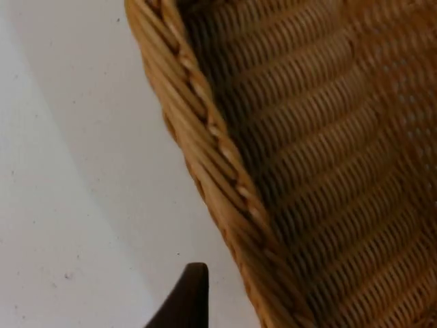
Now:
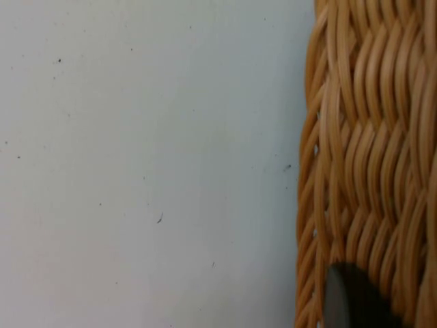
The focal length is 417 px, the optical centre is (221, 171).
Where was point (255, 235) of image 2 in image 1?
out of view
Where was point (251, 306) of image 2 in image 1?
out of view
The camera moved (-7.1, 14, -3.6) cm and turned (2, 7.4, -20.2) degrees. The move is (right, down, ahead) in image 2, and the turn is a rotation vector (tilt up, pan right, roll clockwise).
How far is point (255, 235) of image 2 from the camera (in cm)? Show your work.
In image 1: out of view, so can't triangulate
Depth ≈ 27.2 cm
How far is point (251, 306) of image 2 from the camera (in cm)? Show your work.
In image 1: out of view, so can't triangulate
Depth ≈ 27.5 cm
